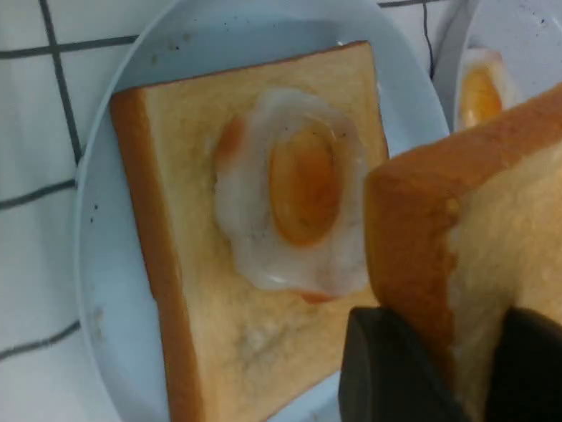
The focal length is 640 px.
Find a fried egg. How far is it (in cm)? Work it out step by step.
Pixel: (294, 197)
Edges: (290, 88), (290, 289)
Span in the image = 289 − 88 = 201 px
Actual span ≈ 7.1 cm
Depth = focal length × actual span / span in the image = 640 × 7.1 / 201 = 22.6 cm
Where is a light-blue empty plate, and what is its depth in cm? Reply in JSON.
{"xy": [230, 18], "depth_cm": 23.4}
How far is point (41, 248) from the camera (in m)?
0.19
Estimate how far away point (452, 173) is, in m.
0.10
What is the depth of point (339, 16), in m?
0.26
